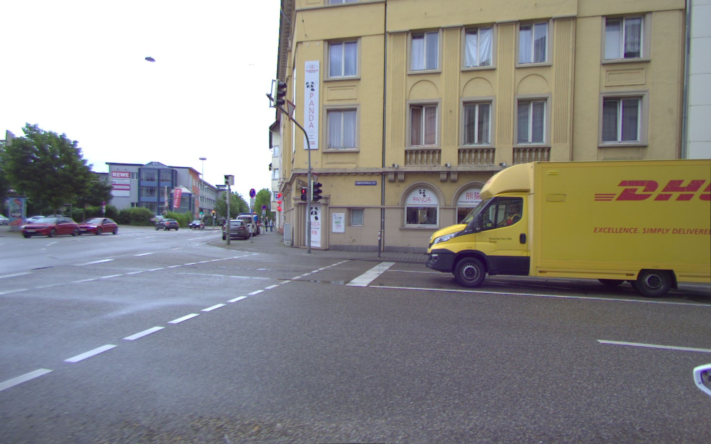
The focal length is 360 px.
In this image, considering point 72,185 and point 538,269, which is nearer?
point 538,269

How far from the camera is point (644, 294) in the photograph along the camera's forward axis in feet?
25.5

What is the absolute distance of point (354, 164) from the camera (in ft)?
56.5

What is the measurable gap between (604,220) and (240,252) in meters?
13.1

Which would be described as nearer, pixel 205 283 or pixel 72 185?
pixel 205 283

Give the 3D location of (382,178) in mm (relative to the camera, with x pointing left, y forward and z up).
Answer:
(-1125, 17108, 2086)

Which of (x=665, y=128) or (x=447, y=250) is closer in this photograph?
(x=447, y=250)

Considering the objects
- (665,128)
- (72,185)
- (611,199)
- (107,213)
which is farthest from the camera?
(107,213)

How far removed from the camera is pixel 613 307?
6.47 metres

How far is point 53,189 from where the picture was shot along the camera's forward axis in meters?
37.1

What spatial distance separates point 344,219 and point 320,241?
1543 mm

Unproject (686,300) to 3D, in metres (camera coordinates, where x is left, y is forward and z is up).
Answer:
(-6.53, 7.25, -1.46)

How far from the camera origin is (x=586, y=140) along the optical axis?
15.3 metres

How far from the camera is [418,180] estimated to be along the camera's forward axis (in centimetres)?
1668

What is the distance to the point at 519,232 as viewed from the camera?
324 inches

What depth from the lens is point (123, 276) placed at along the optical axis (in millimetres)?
8591

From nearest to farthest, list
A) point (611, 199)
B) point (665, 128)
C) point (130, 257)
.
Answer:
point (611, 199), point (130, 257), point (665, 128)

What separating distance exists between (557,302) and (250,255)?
35.7 ft

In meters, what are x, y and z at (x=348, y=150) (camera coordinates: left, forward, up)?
(0.48, 17.20, 3.36)

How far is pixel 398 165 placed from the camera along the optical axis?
54.3ft

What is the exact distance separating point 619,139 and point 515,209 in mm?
10351

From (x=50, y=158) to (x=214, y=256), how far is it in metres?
33.8

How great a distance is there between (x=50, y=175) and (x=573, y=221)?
1758 inches
